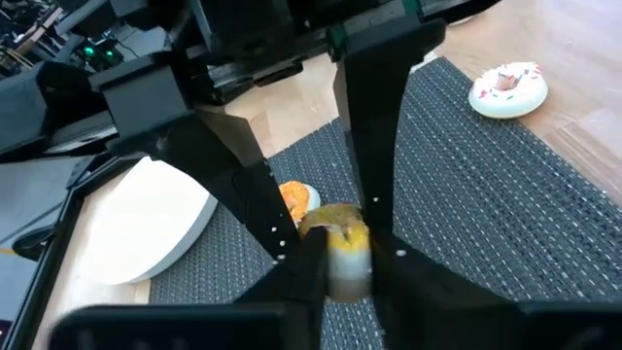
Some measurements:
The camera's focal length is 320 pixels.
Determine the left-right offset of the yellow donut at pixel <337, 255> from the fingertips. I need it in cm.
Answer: left by 0.3 centimetres
